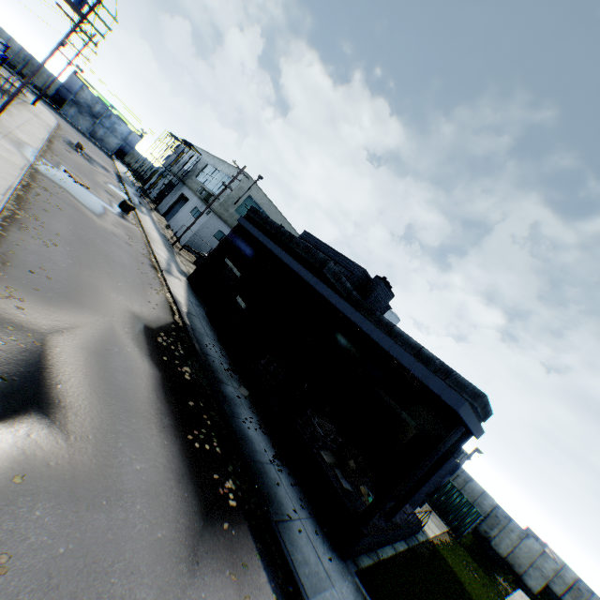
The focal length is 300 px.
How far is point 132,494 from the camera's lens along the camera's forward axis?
5969 millimetres

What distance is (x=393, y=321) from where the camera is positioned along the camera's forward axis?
46.4 metres

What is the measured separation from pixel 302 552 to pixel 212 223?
93.7 ft

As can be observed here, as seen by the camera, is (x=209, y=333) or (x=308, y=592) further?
(x=209, y=333)

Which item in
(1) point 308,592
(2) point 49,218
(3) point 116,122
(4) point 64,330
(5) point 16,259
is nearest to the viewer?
(1) point 308,592

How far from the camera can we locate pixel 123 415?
7402 millimetres

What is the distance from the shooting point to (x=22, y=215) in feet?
37.9

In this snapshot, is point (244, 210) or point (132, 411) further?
point (244, 210)

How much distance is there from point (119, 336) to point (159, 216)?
1210 inches

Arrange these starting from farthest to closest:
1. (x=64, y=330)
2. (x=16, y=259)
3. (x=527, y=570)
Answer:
1. (x=527, y=570)
2. (x=16, y=259)
3. (x=64, y=330)

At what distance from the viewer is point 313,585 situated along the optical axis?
290 inches

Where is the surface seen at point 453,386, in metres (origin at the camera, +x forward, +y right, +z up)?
(12.98, 6.63, -3.75)

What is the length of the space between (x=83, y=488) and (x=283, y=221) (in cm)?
3206

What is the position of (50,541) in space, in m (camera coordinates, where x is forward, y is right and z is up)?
(4.44, -3.70, -3.57)

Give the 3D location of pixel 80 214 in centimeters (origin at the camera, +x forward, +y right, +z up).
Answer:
(1656, -1214, 474)

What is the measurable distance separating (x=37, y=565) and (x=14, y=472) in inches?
57.9

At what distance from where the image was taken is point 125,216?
78.9 ft

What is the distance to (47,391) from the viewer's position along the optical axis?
637 centimetres

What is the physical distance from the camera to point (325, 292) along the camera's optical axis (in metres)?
12.3

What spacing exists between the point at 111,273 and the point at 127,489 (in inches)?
406

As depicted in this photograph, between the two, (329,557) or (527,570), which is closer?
(329,557)

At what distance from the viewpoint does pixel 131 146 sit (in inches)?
2056

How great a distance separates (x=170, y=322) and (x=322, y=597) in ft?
37.2
